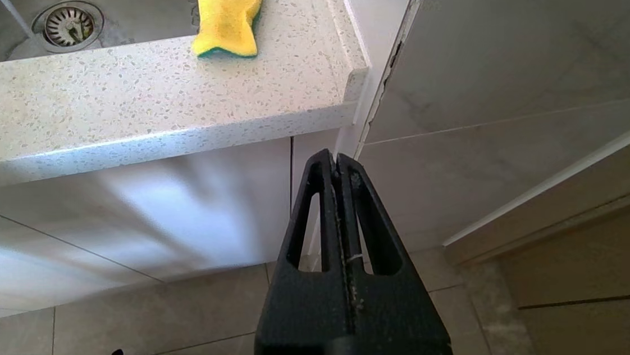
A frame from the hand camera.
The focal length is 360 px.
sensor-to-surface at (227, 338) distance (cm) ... 108.1
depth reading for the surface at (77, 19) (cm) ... 59.6
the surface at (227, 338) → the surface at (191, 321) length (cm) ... 12.4
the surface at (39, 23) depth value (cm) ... 59.1
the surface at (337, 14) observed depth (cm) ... 28.3
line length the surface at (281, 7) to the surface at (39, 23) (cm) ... 52.2
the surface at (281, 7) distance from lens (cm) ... 33.6
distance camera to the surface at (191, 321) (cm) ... 109.2
